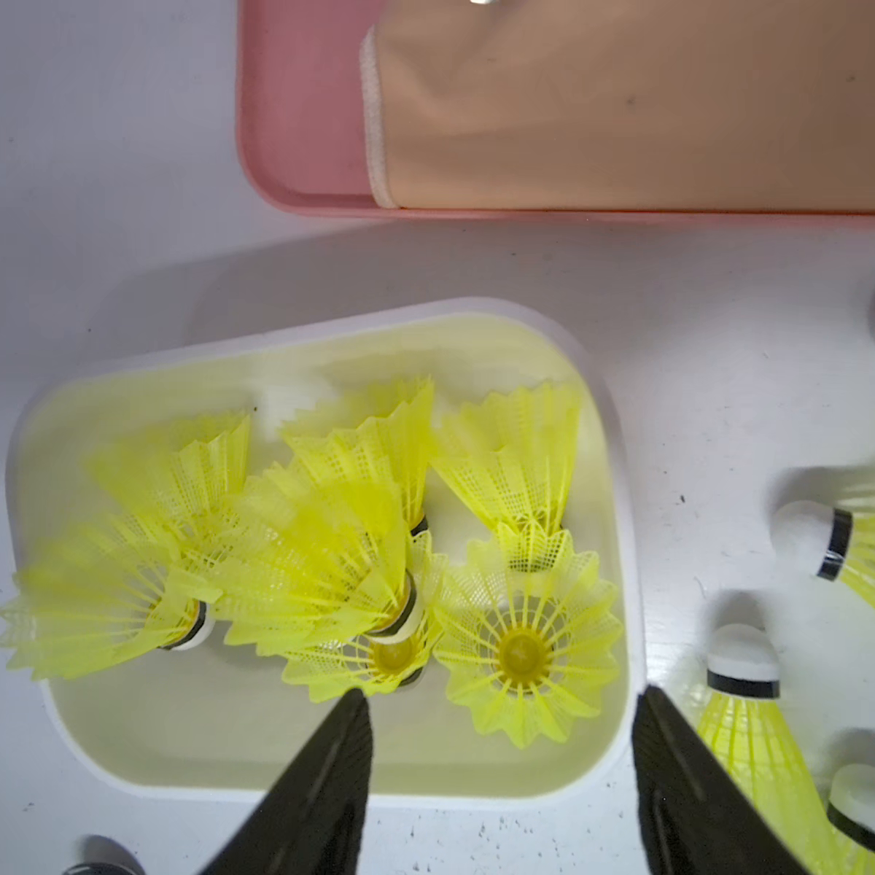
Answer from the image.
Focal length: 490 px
sensor-to-tan cloth at x=704, y=114 distance (m) ... 0.19
side offset from the gripper to the tan cloth at x=704, y=114 (m; use signs: + is right) ... +0.08
gripper-frame vertical shift to the tan cloth at x=704, y=114 (m; count up as positive) ... +0.11
